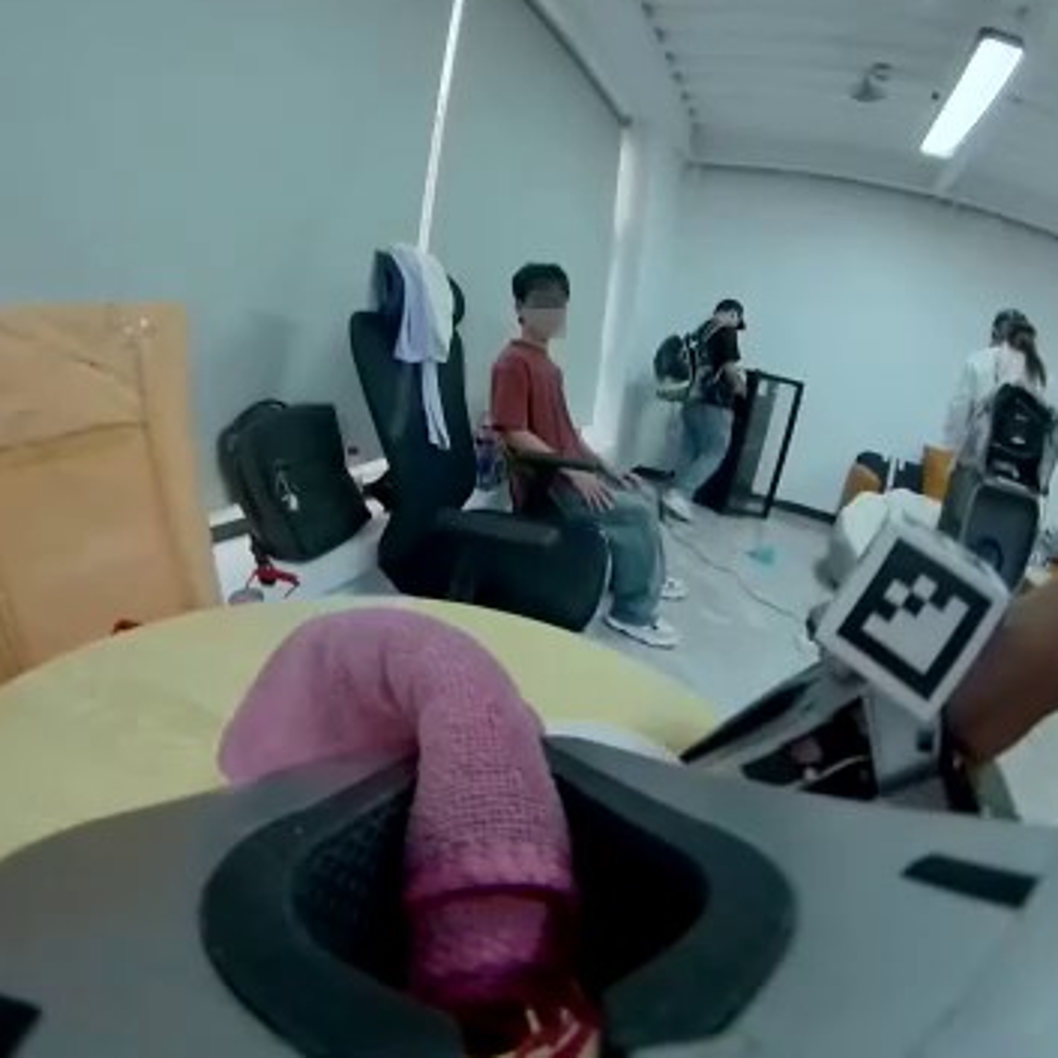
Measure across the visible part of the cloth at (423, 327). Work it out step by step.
Physical span ~ 43.2 cm
Edges: (421, 252), (427, 426)
Apparent span = sqrt((427 - 421)**2 + (426 - 252)**2) = 174 px
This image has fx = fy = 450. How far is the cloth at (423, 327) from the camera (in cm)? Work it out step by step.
Distance from the camera = focal length * physical span / apparent span = 450 * 43.2 / 174 = 111.7 cm
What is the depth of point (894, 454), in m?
2.56
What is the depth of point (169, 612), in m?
0.75
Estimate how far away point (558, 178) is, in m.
1.89
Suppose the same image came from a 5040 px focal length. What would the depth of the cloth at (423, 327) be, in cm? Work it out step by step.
Distance from the camera = focal length * physical span / apparent span = 5040 * 43.2 / 174 = 1251.3 cm
